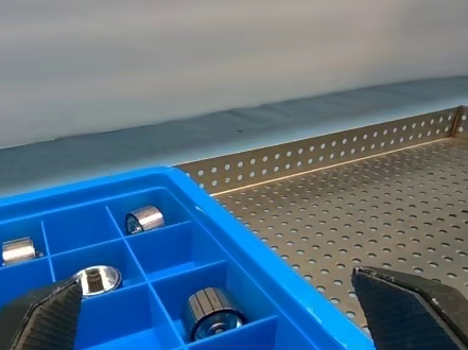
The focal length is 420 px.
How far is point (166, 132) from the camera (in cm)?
66.7
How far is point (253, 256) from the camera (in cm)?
24.1
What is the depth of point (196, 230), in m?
0.309
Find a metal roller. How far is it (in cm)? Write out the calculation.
Position in the image: (211, 314)
Edge pixels: (183, 320), (234, 303)
Size in pixels = √((234 − 183)² + (320 − 303)²) = 54 px
Real size ≈ 3.3 cm
Distance = focal length × real size / size in pixels = 420 × 3.3 / 54 = 25.7 cm
